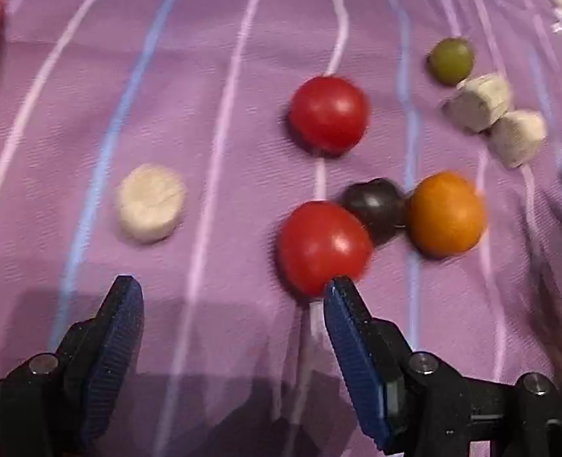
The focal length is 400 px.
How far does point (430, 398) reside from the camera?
71mm

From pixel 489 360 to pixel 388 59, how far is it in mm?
158

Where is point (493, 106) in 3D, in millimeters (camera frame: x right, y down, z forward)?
(111, -58, 179)

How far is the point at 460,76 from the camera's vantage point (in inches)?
7.72

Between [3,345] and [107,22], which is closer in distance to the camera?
[3,345]

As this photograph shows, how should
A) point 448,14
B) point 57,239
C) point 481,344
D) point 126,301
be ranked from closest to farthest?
point 126,301 → point 57,239 → point 481,344 → point 448,14

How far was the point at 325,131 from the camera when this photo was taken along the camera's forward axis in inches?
6.05

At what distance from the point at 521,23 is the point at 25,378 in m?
0.38

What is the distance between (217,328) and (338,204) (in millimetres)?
63

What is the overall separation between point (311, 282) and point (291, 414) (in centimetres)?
4.9

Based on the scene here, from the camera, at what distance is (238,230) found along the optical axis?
0.15 metres

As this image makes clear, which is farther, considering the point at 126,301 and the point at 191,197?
the point at 191,197

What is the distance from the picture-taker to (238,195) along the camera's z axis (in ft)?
0.50

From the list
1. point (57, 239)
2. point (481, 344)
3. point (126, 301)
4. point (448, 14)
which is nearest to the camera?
point (126, 301)

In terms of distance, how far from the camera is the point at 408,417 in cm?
7.2

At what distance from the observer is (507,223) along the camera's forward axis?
0.19 metres

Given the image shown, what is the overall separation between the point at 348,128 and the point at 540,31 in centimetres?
27.2

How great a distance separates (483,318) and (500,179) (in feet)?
0.25

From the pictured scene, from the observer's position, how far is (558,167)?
0.22m

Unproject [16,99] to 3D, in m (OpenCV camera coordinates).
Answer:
(-0.114, -0.053, 0.140)

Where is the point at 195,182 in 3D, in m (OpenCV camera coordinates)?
(-0.032, -0.017, 0.151)

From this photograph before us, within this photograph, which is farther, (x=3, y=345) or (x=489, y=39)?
(x=489, y=39)

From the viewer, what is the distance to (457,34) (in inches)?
8.81
